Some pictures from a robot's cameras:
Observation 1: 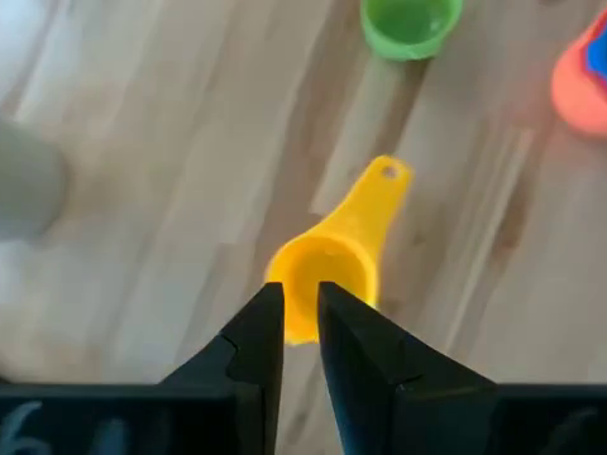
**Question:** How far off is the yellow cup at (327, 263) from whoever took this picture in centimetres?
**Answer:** Roughly 28.9 cm.

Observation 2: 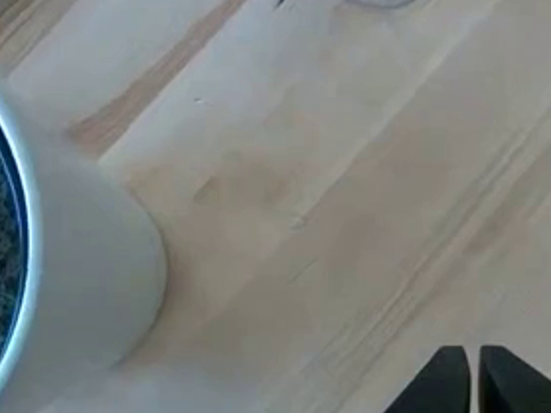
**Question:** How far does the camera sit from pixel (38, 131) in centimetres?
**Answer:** Roughly 19.0 cm.

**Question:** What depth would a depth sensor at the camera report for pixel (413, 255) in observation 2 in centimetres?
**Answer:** Roughly 28.6 cm.

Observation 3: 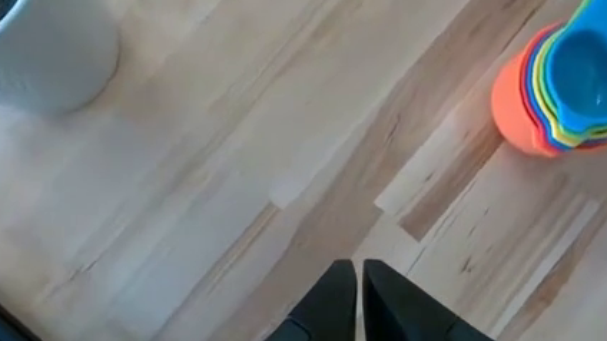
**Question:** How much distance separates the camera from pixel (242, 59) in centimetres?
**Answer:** Roughly 34.2 cm.

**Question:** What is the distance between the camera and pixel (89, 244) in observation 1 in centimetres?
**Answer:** Roughly 32.4 cm.

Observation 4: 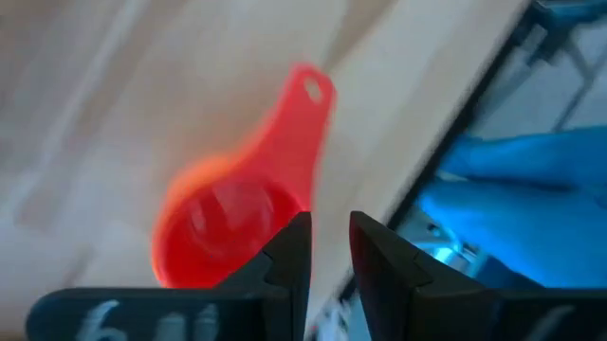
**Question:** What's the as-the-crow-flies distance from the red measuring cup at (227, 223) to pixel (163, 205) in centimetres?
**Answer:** Roughly 4.4 cm.

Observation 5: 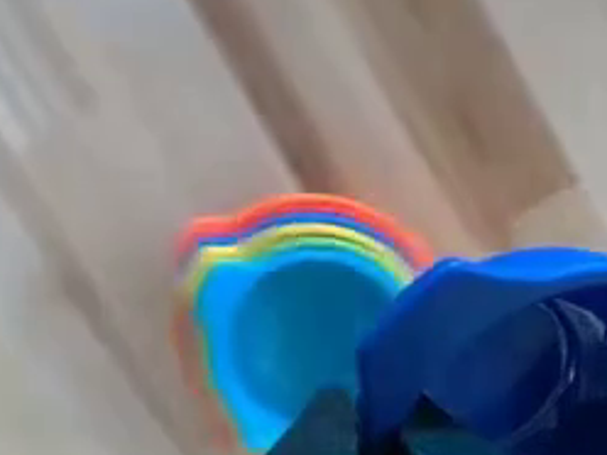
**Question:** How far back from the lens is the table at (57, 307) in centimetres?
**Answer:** Roughly 30.9 cm.

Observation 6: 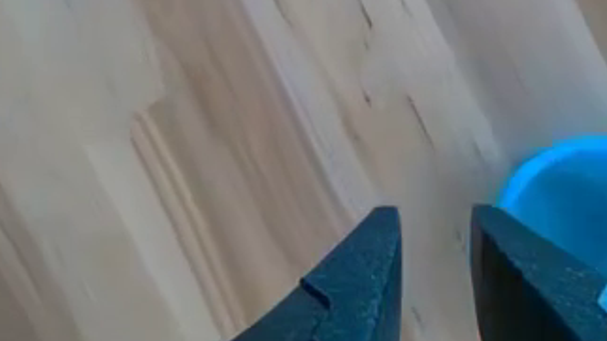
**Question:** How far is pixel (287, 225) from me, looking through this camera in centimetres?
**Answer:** Roughly 22.4 cm.

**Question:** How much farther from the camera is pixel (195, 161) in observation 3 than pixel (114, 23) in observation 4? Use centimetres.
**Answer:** 17.2 cm.

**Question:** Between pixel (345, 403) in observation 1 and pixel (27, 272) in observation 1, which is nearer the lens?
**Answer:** Pixel (345, 403) in observation 1.

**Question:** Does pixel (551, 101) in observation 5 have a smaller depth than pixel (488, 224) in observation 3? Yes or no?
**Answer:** Yes.

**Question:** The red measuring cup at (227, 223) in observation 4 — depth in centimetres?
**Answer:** Roughly 19.1 cm.

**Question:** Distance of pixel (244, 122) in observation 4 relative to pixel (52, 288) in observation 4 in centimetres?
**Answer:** Roughly 15.5 cm.

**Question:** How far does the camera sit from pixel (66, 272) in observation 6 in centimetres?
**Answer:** Roughly 24.4 cm.

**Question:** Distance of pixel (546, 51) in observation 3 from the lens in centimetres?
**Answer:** Roughly 27.9 cm.

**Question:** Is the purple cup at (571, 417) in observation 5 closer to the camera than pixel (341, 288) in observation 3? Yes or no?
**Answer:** No.

